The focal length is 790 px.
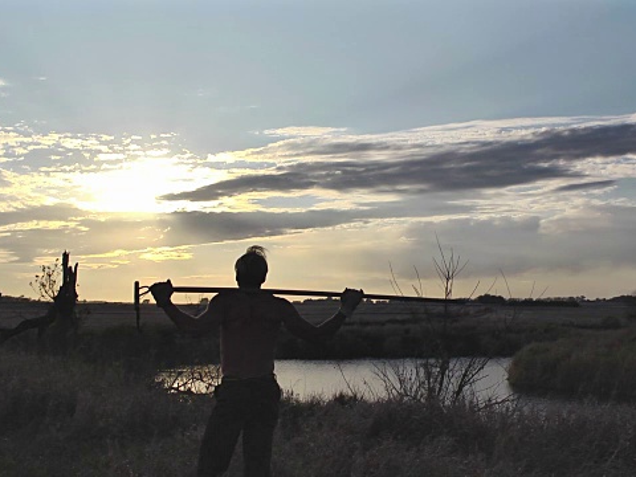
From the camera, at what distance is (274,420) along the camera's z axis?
224 inches

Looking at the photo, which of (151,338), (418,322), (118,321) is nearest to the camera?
(418,322)

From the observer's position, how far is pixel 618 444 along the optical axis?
9100mm

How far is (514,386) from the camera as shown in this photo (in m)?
28.2

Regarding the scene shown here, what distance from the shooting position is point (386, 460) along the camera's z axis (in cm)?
743

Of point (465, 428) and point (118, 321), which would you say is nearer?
point (465, 428)

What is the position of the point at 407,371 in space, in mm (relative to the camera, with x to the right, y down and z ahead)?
(1258, 1873, 11056)

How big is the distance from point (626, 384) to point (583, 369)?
7.43 ft

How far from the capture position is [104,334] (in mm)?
29043

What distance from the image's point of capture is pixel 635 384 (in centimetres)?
2560

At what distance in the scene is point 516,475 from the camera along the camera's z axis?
7457 millimetres

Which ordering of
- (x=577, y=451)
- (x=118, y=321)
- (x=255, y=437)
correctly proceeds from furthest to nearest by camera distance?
(x=118, y=321) → (x=577, y=451) → (x=255, y=437)

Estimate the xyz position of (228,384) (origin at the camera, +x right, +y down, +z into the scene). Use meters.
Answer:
(-0.62, 1.02, 5.54)

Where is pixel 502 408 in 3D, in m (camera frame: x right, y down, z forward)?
(2.43, 2.24, 10.28)

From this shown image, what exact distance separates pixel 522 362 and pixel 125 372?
720 inches

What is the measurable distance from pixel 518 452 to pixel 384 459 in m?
1.87

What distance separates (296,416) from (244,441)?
5994mm

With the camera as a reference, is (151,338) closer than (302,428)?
No

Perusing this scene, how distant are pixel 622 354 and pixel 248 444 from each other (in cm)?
2497

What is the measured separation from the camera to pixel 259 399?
5.55 meters

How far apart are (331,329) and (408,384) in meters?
4.87

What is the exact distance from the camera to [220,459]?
18.3 ft

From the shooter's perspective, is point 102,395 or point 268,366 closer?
point 268,366
